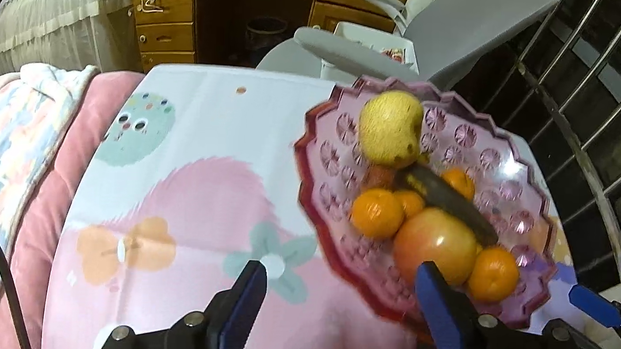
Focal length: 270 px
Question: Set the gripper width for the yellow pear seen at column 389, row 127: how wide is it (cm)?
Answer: To grasp the yellow pear seen at column 389, row 127, the gripper must open about 5.7 centimeters.

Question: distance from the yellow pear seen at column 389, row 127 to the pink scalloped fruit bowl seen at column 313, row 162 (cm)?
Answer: The yellow pear seen at column 389, row 127 and the pink scalloped fruit bowl seen at column 313, row 162 sit about 7.3 centimeters from each other.

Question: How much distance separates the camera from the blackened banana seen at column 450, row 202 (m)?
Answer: The range from the camera to the blackened banana seen at column 450, row 202 is 0.222 meters.

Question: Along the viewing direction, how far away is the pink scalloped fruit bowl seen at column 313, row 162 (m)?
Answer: Seen from the camera, the pink scalloped fruit bowl seen at column 313, row 162 lies at a depth of 0.193 meters.

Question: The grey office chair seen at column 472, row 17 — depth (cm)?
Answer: Looking through the camera, the grey office chair seen at column 472, row 17 is about 44.2 centimeters away.

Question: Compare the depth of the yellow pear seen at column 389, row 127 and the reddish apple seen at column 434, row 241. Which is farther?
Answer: When the yellow pear seen at column 389, row 127 and the reddish apple seen at column 434, row 241 are compared by camera distance, the farther is the yellow pear.

